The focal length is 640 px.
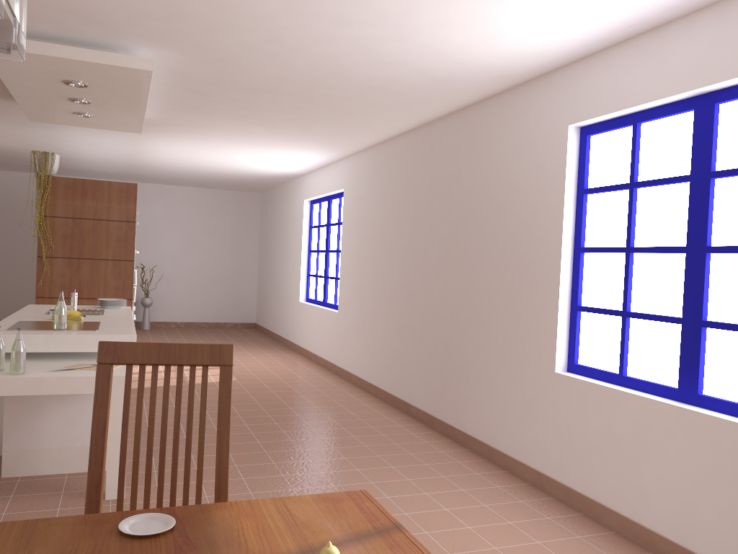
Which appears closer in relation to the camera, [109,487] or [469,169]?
[109,487]

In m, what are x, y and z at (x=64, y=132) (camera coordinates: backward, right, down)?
(-6.64, -3.16, -1.50)

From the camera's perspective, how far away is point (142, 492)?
344cm

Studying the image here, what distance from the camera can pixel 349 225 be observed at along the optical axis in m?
7.16

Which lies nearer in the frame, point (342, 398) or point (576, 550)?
point (576, 550)

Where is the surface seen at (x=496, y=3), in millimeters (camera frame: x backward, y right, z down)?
(-2909, 582, -1245)

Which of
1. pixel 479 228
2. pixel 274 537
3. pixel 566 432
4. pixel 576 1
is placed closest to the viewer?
pixel 274 537

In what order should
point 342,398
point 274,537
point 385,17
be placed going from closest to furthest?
point 274,537 < point 385,17 < point 342,398

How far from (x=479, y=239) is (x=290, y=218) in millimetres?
5509

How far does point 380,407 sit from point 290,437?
1288 mm

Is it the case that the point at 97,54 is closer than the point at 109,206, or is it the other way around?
the point at 97,54

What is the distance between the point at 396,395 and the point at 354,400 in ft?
1.42

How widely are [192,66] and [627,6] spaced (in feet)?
8.53

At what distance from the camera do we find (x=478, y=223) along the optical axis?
4581 millimetres

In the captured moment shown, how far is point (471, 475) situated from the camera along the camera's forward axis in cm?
400

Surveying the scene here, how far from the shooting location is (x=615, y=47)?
11.0 feet

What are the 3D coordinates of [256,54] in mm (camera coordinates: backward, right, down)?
(-3803, -671, -1323)

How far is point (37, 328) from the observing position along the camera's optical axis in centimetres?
383

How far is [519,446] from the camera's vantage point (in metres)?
4.02

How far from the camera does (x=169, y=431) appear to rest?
4.64 m

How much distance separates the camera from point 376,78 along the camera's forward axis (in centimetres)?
419

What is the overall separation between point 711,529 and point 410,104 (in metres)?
3.35

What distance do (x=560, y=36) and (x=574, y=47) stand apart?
201 millimetres
